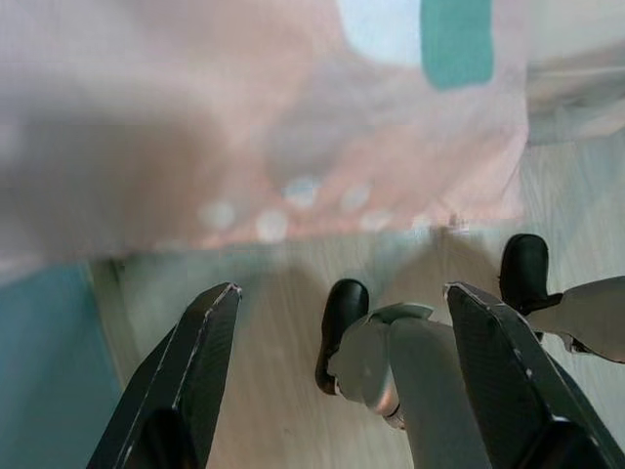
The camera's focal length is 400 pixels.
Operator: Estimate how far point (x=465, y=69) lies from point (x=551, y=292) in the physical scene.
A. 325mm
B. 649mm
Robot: B.
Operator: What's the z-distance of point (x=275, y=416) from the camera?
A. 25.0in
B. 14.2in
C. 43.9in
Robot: A.
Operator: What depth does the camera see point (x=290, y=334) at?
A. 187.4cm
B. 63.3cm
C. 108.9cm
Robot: B.
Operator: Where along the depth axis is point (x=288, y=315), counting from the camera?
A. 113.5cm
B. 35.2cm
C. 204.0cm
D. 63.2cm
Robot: D.
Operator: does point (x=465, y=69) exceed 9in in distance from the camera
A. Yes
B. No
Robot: B.
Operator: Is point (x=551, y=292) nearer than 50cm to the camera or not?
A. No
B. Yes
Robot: A.
